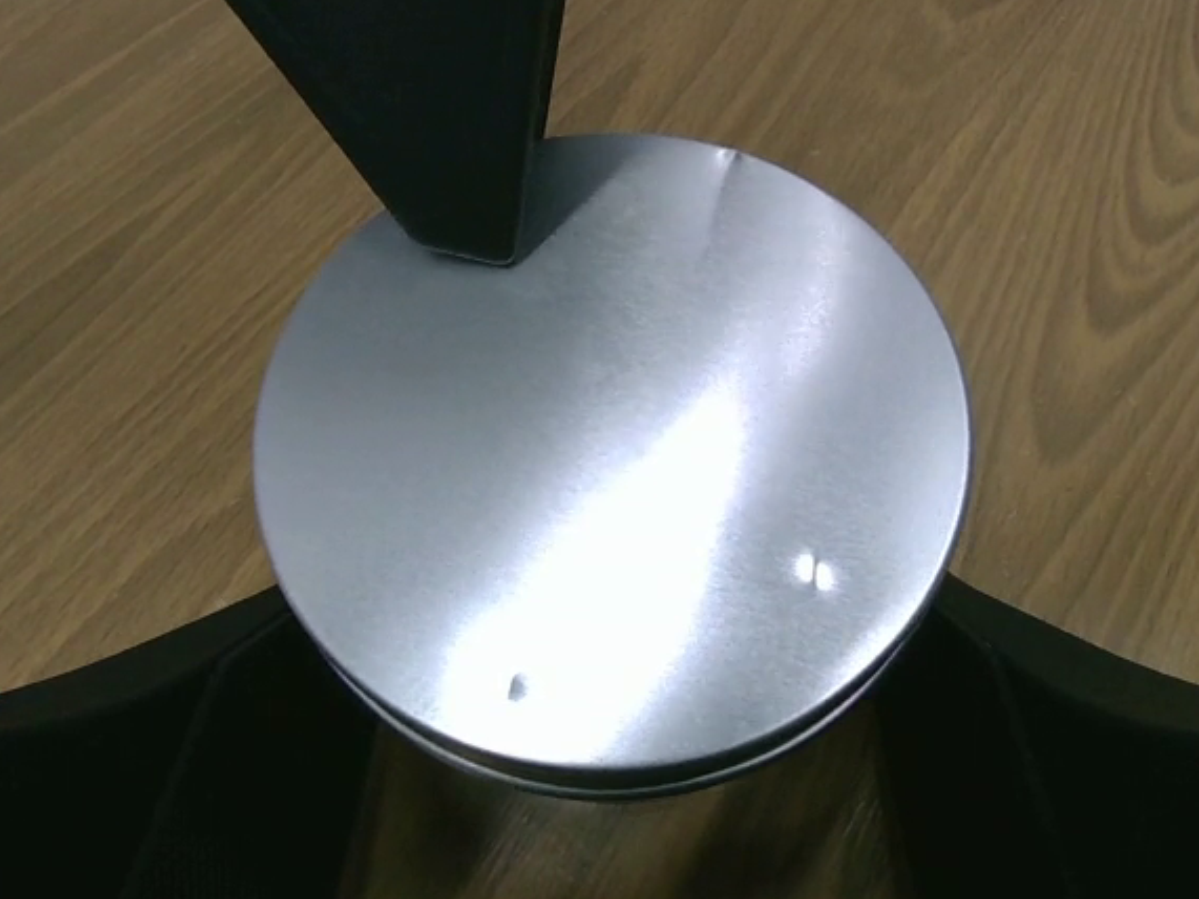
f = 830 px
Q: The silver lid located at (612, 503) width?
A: roughly 0.078 m
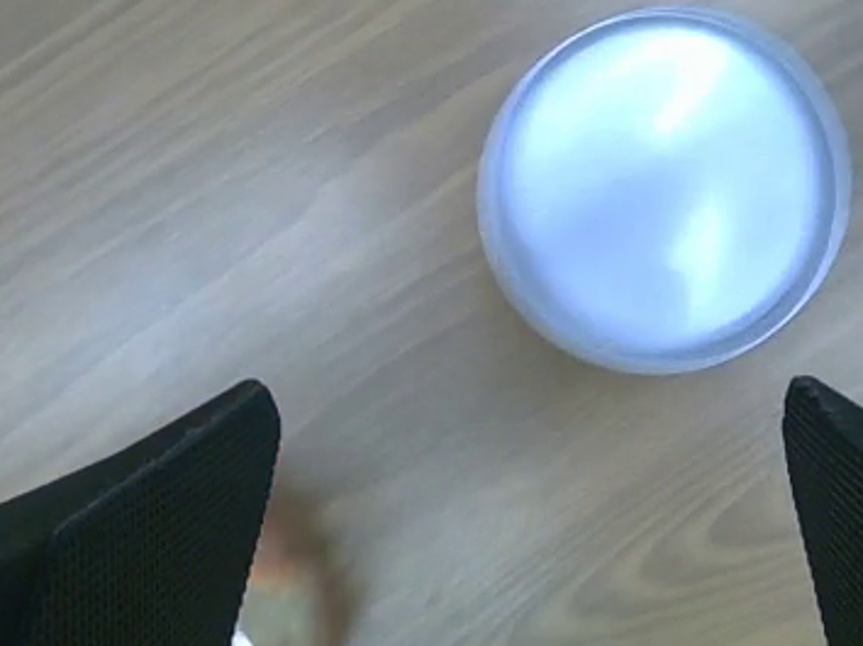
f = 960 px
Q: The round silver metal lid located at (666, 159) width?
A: roughly 0.093 m
